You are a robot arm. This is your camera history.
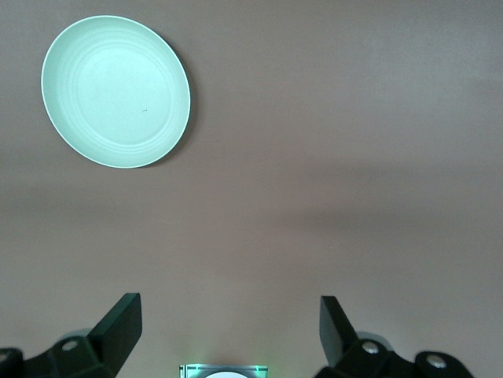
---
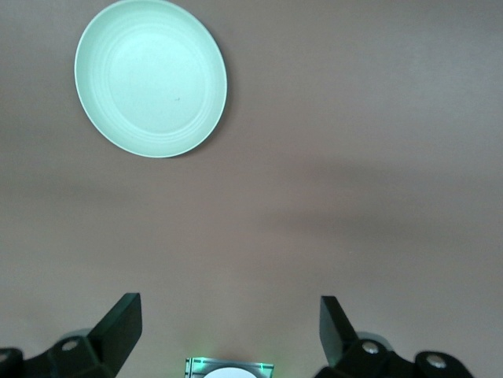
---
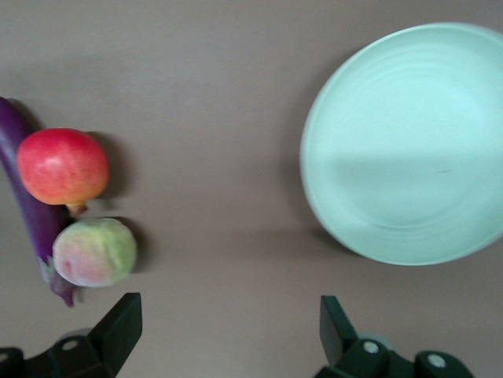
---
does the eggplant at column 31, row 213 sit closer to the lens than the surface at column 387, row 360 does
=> No
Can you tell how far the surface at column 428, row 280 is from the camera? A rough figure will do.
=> About 340 mm.
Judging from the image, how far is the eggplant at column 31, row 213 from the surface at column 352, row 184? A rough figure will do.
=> Close to 340 mm.
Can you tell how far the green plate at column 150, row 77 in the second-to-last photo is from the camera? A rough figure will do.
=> Roughly 472 mm from the viewpoint.
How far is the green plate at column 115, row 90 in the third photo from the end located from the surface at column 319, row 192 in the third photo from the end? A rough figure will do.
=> Somewhere around 382 mm.
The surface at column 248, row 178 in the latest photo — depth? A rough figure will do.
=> Looks like 332 mm.
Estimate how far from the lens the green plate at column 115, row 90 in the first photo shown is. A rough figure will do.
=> Depth: 486 mm.
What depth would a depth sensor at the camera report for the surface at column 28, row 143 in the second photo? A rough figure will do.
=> 504 mm, roughly.
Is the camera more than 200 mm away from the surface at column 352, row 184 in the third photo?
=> Yes
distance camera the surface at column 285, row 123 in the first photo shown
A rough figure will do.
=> About 511 mm.
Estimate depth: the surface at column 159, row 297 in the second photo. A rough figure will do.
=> It's about 607 mm away.
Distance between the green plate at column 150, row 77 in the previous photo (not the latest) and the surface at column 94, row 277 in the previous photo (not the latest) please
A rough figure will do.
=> The distance is about 395 mm.
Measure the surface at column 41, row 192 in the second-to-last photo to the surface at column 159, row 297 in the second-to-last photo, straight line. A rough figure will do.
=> roughly 291 mm
